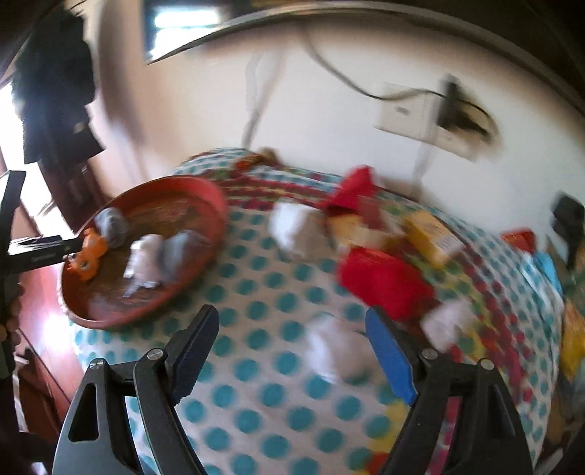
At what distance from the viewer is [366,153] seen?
363mm

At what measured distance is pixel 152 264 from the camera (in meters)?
0.235

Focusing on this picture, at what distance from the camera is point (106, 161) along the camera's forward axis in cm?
108.7

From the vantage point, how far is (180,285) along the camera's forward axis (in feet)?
0.691

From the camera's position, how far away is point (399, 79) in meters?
0.243

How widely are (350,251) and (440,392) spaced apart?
20.6 cm

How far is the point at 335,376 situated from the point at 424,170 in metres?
0.349

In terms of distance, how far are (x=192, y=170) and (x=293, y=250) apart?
0.328m

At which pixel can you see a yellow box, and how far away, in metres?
(431, 233), 0.263 metres

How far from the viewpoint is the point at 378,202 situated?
26.2cm

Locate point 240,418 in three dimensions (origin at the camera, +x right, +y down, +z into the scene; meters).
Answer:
(-0.045, 0.149, 0.151)

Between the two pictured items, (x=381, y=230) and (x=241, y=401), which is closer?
(x=241, y=401)

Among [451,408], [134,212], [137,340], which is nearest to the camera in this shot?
[451,408]

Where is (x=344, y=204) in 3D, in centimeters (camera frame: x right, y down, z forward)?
(7.4, -6.1, 30.9)

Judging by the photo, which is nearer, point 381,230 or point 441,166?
point 381,230

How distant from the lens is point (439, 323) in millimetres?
169

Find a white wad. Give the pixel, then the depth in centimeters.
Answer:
[296,233], 25.0 centimeters

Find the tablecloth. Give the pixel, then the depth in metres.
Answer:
(256, 292), 0.248 metres

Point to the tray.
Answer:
(204, 262)

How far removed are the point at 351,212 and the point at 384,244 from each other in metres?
0.077

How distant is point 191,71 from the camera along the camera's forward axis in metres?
0.396
